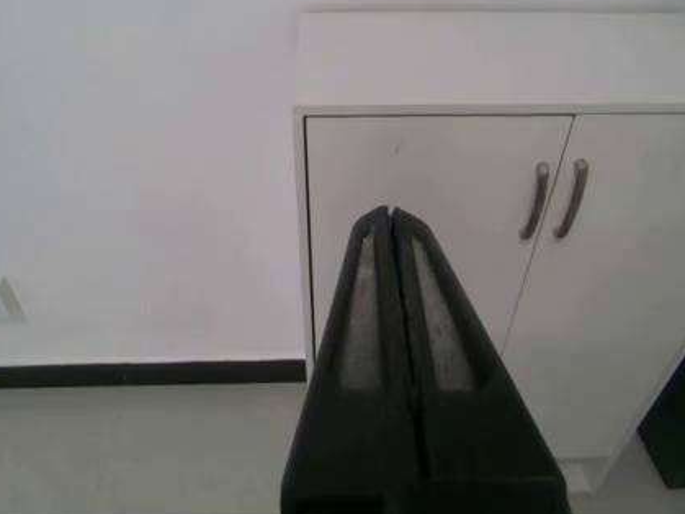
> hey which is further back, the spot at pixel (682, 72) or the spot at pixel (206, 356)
the spot at pixel (206, 356)
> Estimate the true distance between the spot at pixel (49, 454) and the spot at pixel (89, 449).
0.072 m
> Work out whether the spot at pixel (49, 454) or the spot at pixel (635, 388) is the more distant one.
the spot at pixel (49, 454)
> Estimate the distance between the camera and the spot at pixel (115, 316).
0.994 m
